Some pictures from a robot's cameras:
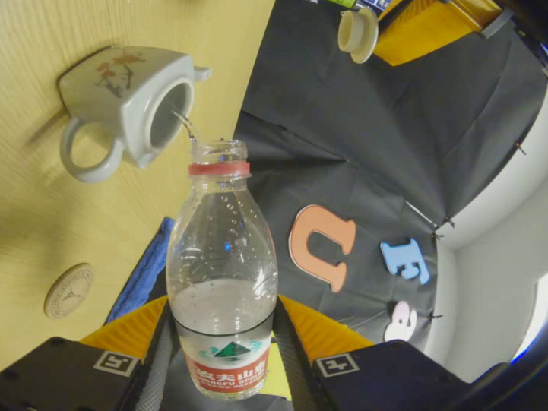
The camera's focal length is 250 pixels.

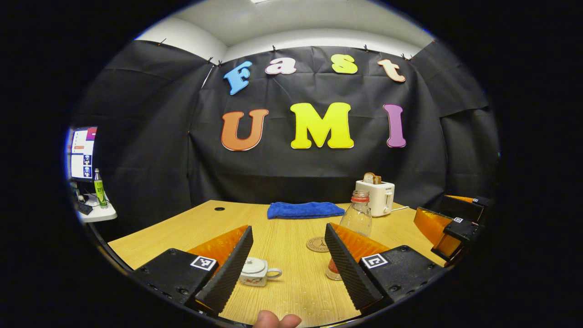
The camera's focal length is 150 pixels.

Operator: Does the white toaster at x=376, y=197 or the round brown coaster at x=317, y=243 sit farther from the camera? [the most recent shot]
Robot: The white toaster is more distant.
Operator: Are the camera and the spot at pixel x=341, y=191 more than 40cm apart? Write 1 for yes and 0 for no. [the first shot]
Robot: 1
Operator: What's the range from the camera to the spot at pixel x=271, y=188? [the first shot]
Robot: 84.9cm from the camera.
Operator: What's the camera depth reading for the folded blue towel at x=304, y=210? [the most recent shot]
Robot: The camera is 61.4cm from the folded blue towel at x=304, y=210.
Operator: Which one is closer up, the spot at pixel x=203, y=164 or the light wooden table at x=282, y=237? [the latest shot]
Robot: The light wooden table at x=282, y=237 is closer.
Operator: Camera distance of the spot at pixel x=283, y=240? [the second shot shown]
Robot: Depth: 39.1cm.
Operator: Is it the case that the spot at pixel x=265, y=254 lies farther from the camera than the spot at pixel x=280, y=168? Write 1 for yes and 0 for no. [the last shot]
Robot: 0
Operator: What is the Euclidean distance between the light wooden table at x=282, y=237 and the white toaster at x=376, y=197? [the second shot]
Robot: That's roughly 40.8cm.
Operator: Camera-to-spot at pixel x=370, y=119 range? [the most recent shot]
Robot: Roughly 70.8cm from the viewpoint.
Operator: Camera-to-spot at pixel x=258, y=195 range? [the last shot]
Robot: I'd say 78.5cm.
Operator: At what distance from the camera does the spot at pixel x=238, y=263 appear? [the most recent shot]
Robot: Its depth is about 8.2cm.
